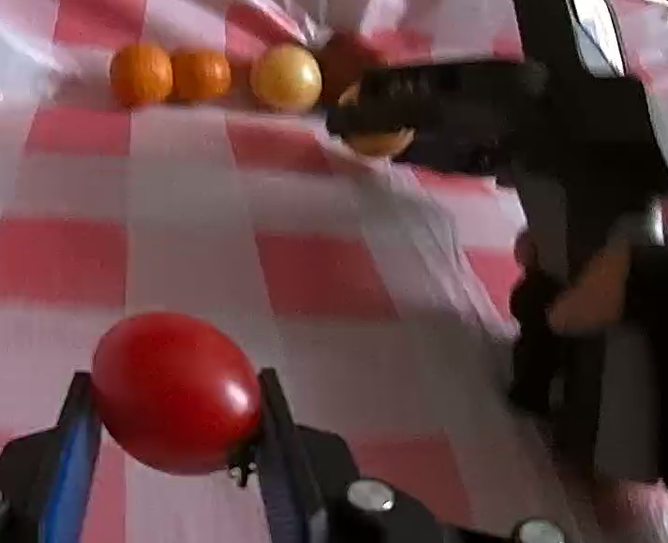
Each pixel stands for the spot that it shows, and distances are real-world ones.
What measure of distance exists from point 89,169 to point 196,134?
75 millimetres

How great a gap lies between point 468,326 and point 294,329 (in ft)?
0.278

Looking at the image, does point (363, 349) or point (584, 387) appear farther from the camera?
point (363, 349)

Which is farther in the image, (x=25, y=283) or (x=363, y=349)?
(x=363, y=349)

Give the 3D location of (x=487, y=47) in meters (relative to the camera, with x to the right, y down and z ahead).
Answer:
(0.134, -0.177, 0.436)

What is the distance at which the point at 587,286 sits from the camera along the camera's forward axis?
193 millimetres

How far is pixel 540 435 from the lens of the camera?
0.720ft

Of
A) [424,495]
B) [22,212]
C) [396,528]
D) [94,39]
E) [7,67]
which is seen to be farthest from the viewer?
[94,39]

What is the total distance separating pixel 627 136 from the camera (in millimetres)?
163

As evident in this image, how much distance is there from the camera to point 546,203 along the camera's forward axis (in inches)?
8.35

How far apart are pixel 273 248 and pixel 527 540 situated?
0.644 feet

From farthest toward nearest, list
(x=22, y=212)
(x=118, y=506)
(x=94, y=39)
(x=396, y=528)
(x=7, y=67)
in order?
(x=94, y=39), (x=7, y=67), (x=22, y=212), (x=118, y=506), (x=396, y=528)

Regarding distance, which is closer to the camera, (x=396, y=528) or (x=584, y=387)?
(x=396, y=528)

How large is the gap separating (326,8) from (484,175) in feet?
0.545

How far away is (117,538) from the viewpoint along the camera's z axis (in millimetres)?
139

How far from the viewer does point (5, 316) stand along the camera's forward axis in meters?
0.181

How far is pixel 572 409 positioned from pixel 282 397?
0.129m

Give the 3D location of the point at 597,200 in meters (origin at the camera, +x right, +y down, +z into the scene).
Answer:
(0.098, -0.024, 0.195)

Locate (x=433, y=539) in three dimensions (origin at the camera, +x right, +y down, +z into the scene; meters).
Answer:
(0.016, 0.038, 0.076)

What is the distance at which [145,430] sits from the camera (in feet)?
0.326

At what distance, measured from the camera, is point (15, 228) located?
0.709 ft

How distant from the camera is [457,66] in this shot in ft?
0.663

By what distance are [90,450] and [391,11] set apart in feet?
1.262
